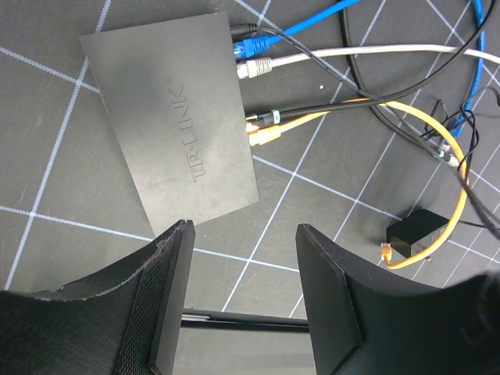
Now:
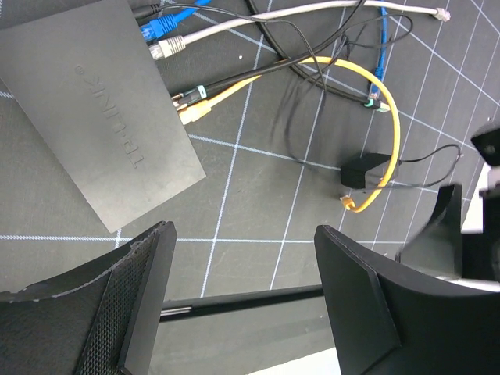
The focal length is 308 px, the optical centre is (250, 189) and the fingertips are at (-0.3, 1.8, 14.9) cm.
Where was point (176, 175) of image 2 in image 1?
[231, 195]
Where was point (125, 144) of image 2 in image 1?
[190, 157]
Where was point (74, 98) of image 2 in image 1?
[155, 104]
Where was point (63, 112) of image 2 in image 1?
[141, 116]
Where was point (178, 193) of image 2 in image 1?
[228, 212]
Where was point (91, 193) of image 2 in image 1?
[148, 197]
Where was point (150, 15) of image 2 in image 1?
[245, 33]
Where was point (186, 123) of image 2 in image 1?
[253, 144]
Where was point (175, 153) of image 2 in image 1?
[235, 174]
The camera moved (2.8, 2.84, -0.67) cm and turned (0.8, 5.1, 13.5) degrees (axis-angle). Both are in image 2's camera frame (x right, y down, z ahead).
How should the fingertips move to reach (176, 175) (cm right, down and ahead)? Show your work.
Match in image 1: (231, 195)
Lens distortion: small
Without the rotation = (231, 195) rotated by (-0.8, -5.1, -13.5) degrees = (206, 207)
Parallax in y = 207 - 175 = 32 px
Pixels from centre = 207 - 189 = 18 px
Depth = (focal length · move down - pixels from centre · move ahead) / parallax = (308 · 2.84 - 18 · (-0.67)) / 32 = (874.72 - (-12.06)) / 32 = 886.78 / 32 = 27.7 cm
Right of the camera = (x - centre x) · depth / focal length = (176 - 250) · 27.7 / 308 = -6.7 cm
Down from the camera = (y - centre y) · depth / focal length = (175 - 189) · 27.7 / 308 = -1.3 cm
From the fingertips = (right, down, depth) - fingertips = (-6.7, -1.3, 27.7) - (-0.3, 1.8, 14.9) = (-6.4, -3.1, 12.8) cm
Between the fingers? no
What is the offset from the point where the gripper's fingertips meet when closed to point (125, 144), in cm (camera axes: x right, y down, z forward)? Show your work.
Match in image 1: (190, 157)
Lens distortion: small
Without the rotation = (190, 157) rotated by (-0.8, -5.1, -13.5) degrees = (156, 179)
Parallax in y = 179 - 144 = 35 px
Pixels from centre = 179 - 189 = -10 px
Depth = (focal length · move down - pixels from centre · move ahead) / parallax = (308 · 2.84 - (-10) · (-0.67)) / 35 = (874.72 - 6.7) / 35 = 868.02 / 35 = 24.8 cm
Right of the camera = (x - centre x) · depth / focal length = (125 - 250) · 24.8 / 308 = -10.1 cm
Down from the camera = (y - centre y) · depth / focal length = (144 - 189) · 24.8 / 308 = -3.6 cm
From the fingertips = (right, down, depth) - fingertips = (-10.1, -3.6, 24.8) - (-0.3, 1.8, 14.9) = (-9.8, -5.4, 9.9) cm
Between the fingers? no
